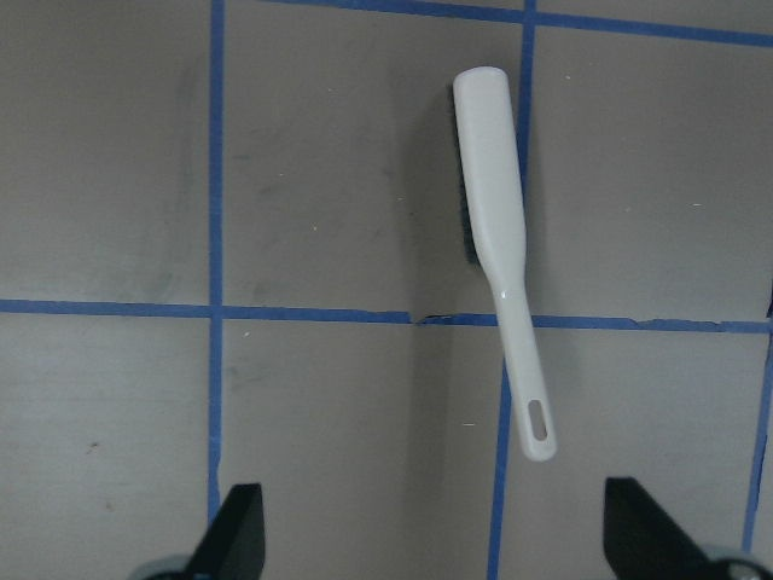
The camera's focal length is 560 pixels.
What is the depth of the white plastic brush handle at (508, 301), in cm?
39.0
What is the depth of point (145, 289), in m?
0.431
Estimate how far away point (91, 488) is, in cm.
44.6
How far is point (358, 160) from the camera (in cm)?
43.5
